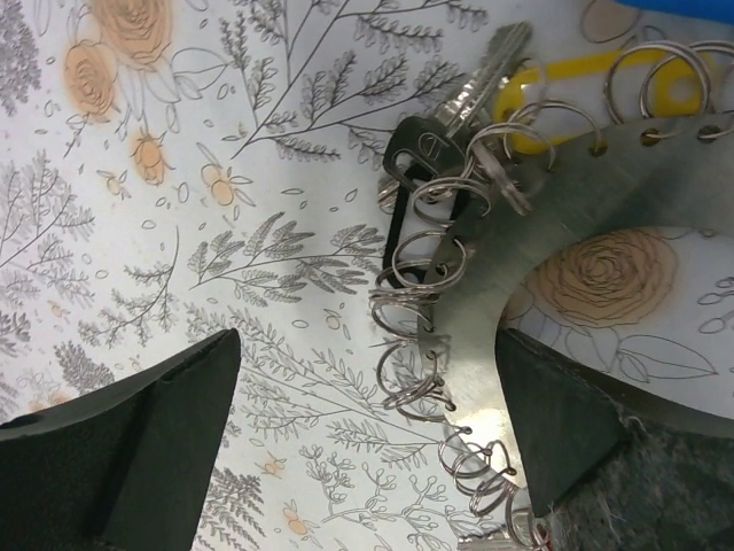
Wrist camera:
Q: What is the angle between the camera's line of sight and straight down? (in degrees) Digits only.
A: 35
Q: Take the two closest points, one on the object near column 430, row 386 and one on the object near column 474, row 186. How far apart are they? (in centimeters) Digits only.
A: 5.0
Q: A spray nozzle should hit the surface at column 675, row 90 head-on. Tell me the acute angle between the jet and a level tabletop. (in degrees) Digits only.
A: 84
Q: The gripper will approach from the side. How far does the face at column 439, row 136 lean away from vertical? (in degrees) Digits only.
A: 74
